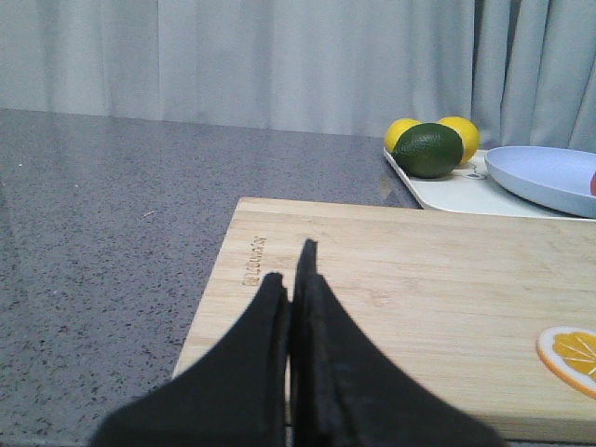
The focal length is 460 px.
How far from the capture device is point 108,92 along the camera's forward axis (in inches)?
29.75

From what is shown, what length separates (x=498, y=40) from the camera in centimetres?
72.8

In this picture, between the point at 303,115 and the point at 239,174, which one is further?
the point at 303,115

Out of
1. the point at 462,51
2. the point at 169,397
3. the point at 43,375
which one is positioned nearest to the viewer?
the point at 169,397

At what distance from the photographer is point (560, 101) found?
771 millimetres

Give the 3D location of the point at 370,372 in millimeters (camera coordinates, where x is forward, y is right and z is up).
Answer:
(74, 11, -27)

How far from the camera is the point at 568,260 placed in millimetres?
346

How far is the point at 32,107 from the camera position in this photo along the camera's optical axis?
768mm

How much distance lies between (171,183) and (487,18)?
1.814 feet

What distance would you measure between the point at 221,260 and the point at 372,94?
1.770 feet

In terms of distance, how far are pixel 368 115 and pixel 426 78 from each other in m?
0.11

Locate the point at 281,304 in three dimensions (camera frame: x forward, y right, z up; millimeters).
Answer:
(107, -4, -24)

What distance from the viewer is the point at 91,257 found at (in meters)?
0.33

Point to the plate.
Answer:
[545, 178]

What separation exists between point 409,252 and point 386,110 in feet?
1.59

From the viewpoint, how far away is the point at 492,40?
2.383 ft

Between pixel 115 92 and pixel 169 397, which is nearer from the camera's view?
pixel 169 397

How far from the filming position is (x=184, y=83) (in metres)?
0.75
